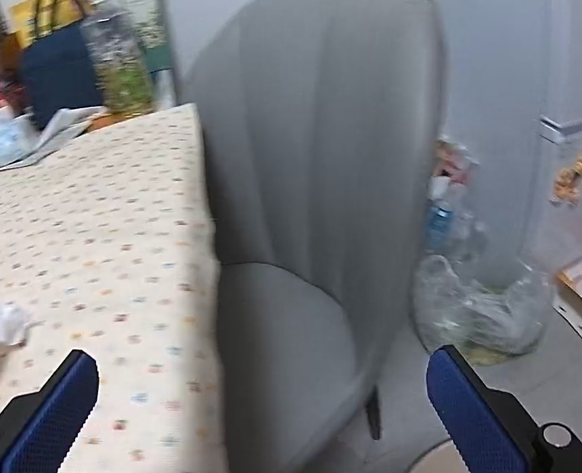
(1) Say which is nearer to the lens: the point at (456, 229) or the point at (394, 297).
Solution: The point at (394, 297).
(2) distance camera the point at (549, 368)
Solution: 0.918 m.
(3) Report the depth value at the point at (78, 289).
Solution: 0.309 m.
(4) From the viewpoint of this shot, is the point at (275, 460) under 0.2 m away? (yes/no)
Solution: No.
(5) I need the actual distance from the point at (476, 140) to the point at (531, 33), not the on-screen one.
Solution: 0.382 m.
